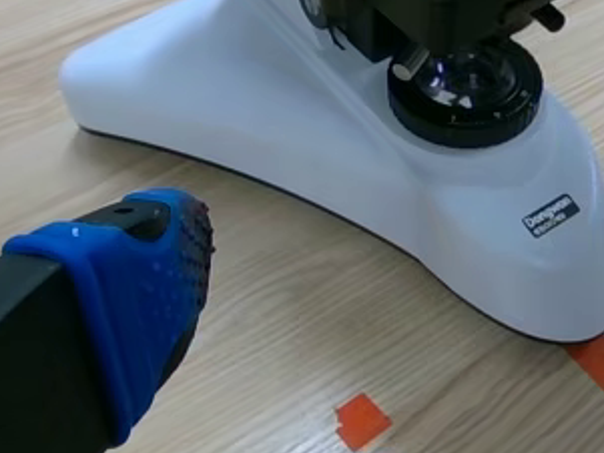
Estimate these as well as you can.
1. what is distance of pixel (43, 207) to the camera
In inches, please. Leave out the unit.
16.4
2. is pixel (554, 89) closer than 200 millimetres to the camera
No.
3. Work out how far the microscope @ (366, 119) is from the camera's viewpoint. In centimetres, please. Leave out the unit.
33.4
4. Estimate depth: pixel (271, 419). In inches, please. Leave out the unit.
13.0
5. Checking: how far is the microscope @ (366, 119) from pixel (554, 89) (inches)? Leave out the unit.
6.2
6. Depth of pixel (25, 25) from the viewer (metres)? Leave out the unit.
0.514
